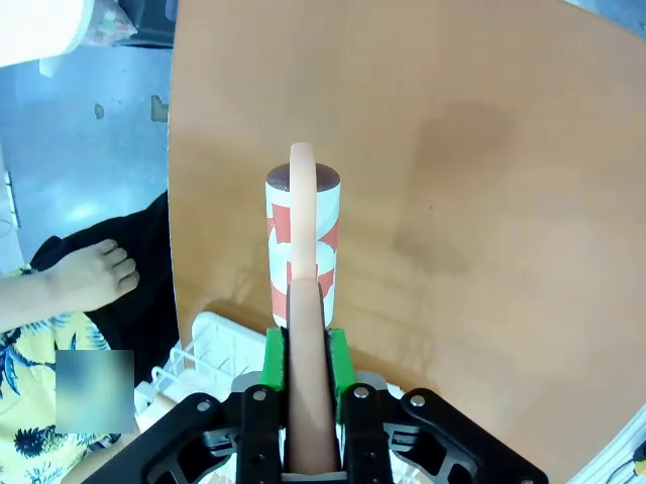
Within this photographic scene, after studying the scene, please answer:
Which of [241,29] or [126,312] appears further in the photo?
[126,312]

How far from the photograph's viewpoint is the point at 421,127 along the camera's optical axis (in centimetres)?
25.8

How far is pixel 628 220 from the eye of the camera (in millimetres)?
215

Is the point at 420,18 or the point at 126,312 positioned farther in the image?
the point at 126,312

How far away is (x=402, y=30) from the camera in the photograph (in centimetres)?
23.1

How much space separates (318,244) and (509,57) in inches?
7.54

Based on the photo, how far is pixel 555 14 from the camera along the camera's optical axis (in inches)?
7.10

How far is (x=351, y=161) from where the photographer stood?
0.292 metres

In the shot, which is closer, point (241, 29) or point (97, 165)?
point (241, 29)

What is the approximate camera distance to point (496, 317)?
0.978ft

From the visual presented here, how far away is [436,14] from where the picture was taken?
0.710 ft

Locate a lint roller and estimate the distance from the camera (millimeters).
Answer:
(303, 247), 162 millimeters

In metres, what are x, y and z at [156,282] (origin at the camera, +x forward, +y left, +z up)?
(0.598, 0.293, -0.060)

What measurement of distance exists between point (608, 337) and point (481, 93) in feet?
0.803

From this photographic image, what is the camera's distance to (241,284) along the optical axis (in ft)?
1.316

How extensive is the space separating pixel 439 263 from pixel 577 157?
0.144m

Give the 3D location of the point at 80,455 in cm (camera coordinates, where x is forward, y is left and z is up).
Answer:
(42.8, 39.2, -33.3)

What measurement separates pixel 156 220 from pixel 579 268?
669 mm
